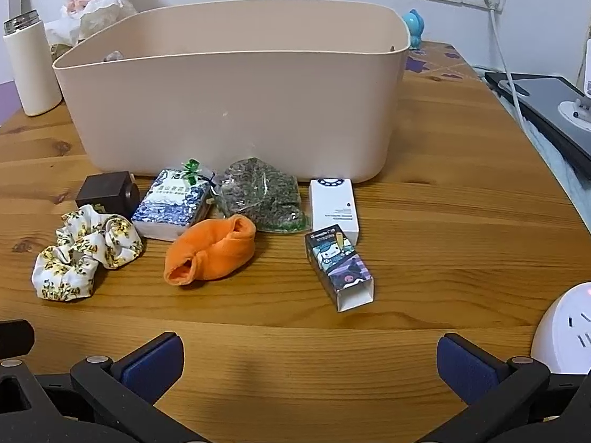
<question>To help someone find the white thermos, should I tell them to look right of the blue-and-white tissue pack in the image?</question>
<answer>no</answer>
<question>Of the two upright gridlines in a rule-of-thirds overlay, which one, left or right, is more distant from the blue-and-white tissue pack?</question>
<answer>right</answer>
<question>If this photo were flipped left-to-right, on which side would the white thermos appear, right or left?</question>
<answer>right</answer>
